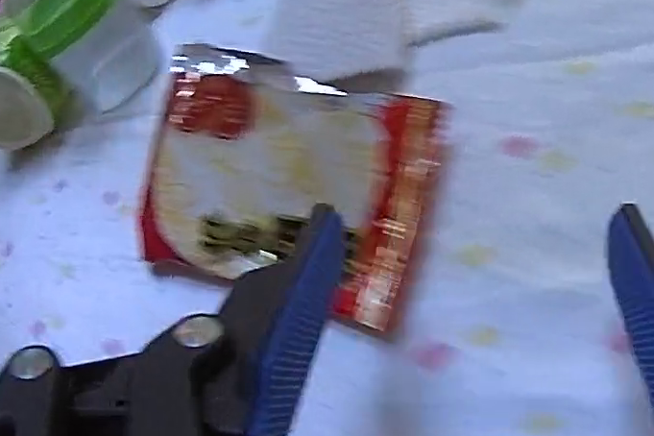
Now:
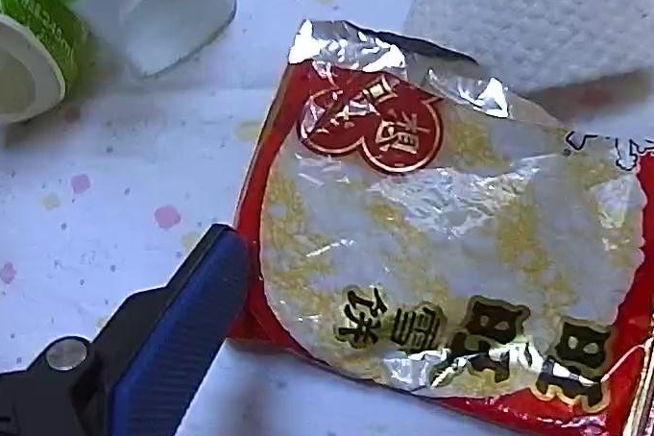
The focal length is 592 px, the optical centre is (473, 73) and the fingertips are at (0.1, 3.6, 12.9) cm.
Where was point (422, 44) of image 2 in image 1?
[249, 55]
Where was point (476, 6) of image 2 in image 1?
[287, 35]
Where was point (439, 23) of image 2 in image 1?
[266, 48]
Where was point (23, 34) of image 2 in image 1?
[22, 83]
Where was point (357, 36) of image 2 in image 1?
[212, 53]
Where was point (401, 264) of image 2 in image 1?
[233, 197]
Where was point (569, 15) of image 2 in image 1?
[336, 33]
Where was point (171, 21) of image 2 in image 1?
[122, 75]
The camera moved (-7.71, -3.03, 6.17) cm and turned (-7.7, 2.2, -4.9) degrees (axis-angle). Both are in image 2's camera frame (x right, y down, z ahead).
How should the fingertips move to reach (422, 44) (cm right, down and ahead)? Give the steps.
In image 1: (249, 55)
Lens distortion: too large to triangulate
Depth ≈ 13.7 cm
Right of the camera = (x - centre x) × depth / focal length = (422 - 473) × 13.7 / 592 = -1.2 cm
Down from the camera = (y - centre y) × depth / focal length = (44 - 73) × 13.7 / 592 = -0.7 cm
From the fingertips = (right, down, depth) - fingertips = (-1.2, -0.7, 13.7) - (0.1, 3.6, 12.9) = (-1.3, -4.3, 0.8) cm
Between the fingers? no
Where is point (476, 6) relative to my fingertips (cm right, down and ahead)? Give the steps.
In image 1: (287, 35)
Lens distortion: small
With the camera's turn undone = (287, 35) rotated by (7.7, -2.2, 4.9) degrees = (265, -64)
Shift in x = 265 - 476 = -211 px
Pixels from centre = 265 - 473 = -208 px
Depth = (focal length × move right - pixels from centre × move ahead) / shift = (592 × (-7.71) - (-208) × 6.17) / (-211) = (-4564.32 - (-1283.36)) / (-211) = -3280.96 / (-211) = 15.5 cm
Right of the camera = (x - centre x) × depth / focal length = (476 - 473) × 15.5 / 592 = 0.1 cm
Down from the camera = (y - centre y) × depth / focal length = (6 - 73) × 15.5 / 592 = -1.8 cm
From the fingertips = (right, down, depth) - fingertips = (0.1, -1.8, 15.5) - (0.1, 3.6, 12.9) = (0.0, -5.4, 2.6) cm
Between the fingers? no
